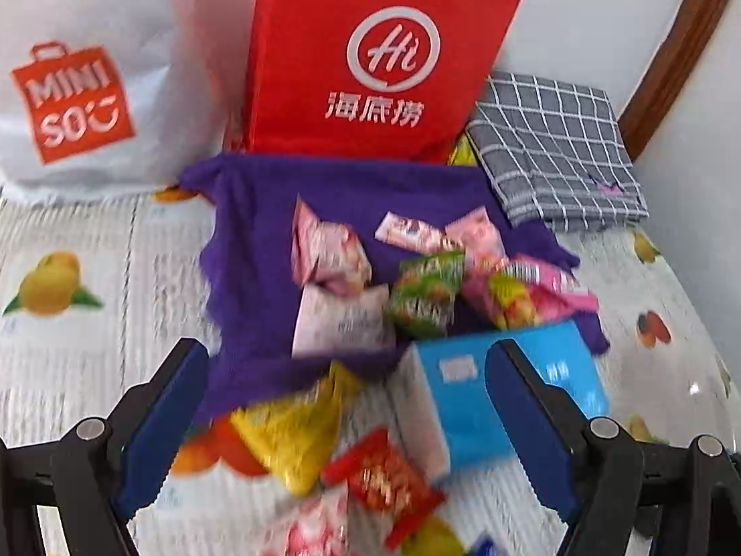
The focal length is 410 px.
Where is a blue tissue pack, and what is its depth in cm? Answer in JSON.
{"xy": [450, 423], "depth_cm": 22.2}
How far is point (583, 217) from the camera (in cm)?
44.1
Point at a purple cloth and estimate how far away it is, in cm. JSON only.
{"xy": [245, 263], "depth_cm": 31.3}
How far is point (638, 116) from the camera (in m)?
0.617
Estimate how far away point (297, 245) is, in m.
0.290
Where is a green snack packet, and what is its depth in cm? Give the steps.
Position in the image: (420, 305)
Edges: (394, 282), (454, 297)
Span in the image = sqrt((454 - 394)^2 + (297 - 282)^2) = 62 px
Physical span ≈ 4.8 cm
Depth = focal length * physical span / span in the image = 410 * 4.8 / 62 = 31.7 cm
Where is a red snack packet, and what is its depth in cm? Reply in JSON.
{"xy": [379, 474], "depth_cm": 22.5}
